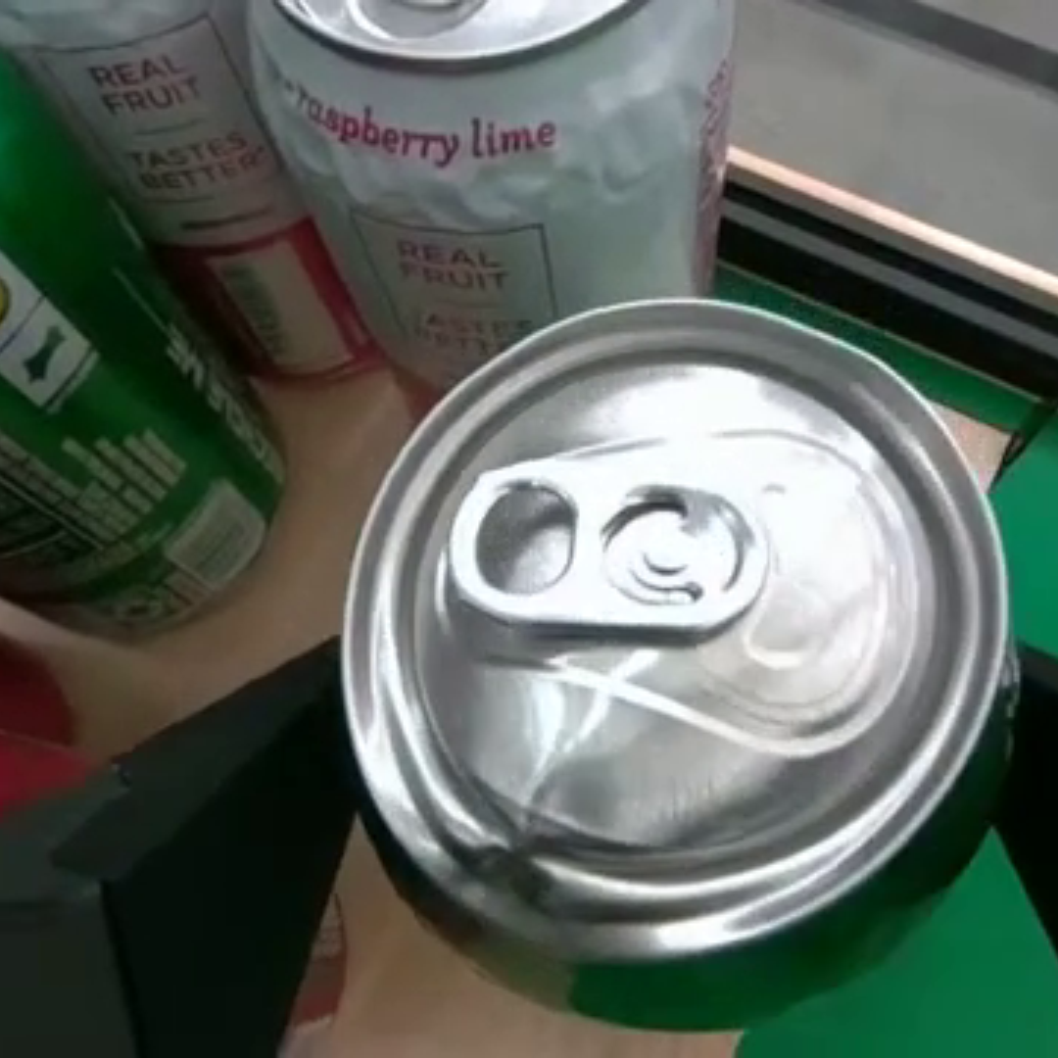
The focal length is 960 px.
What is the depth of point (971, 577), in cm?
8.3
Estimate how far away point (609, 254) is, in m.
0.13
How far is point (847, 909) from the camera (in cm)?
7.6
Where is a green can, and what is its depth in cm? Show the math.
Pixel: (674, 747)
Opposite edges: (342, 665), (1015, 665)
Span in the image = 1015 - 342 = 673 px
True span ≈ 5.8 cm
Depth = focal length · true span / span in the image = 960 · 5.8 / 673 = 8.3 cm
